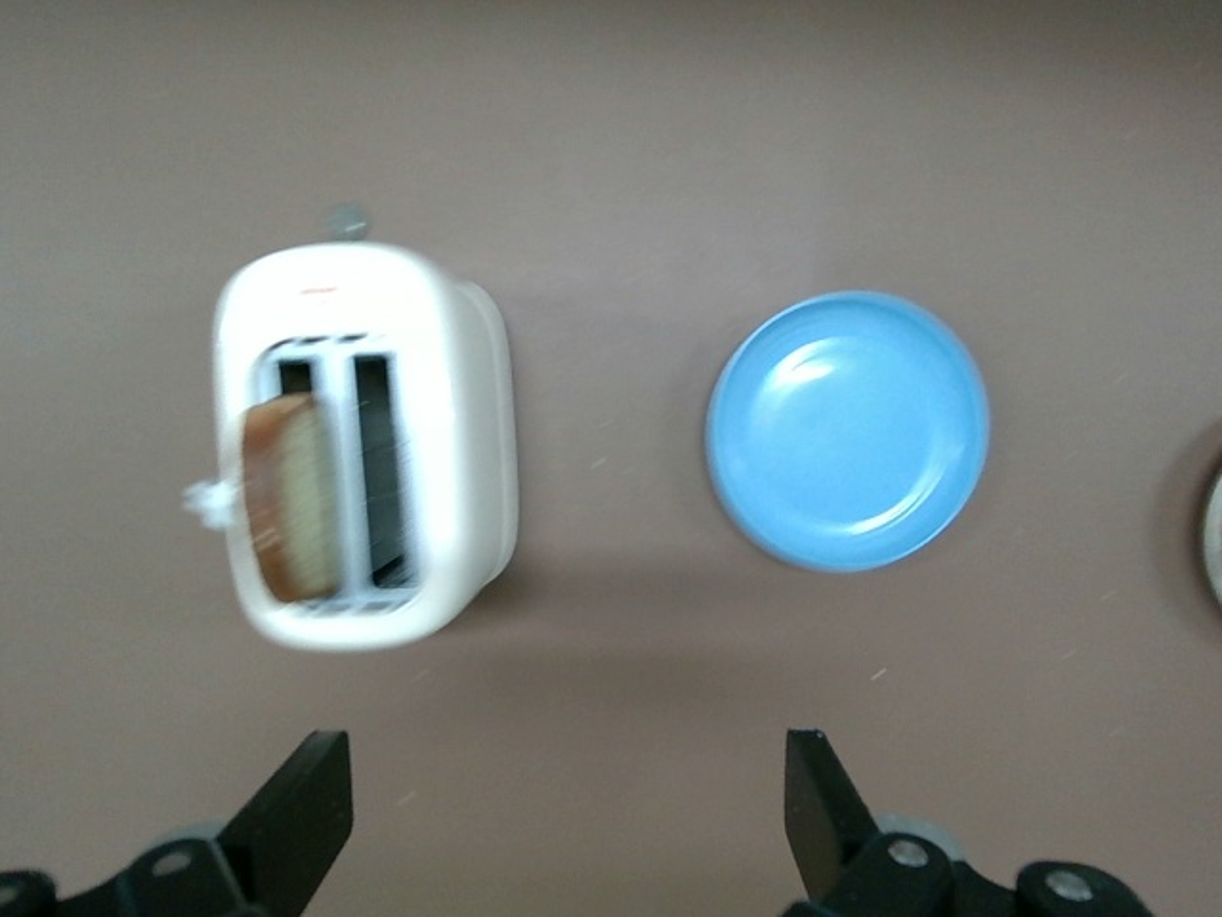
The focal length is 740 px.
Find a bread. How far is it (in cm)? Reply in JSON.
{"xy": [287, 440], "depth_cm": 35.2}
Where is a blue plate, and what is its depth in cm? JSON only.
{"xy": [846, 434], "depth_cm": 54.3}
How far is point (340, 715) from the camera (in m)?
0.57
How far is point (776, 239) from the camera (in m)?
0.54
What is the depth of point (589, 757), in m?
0.57
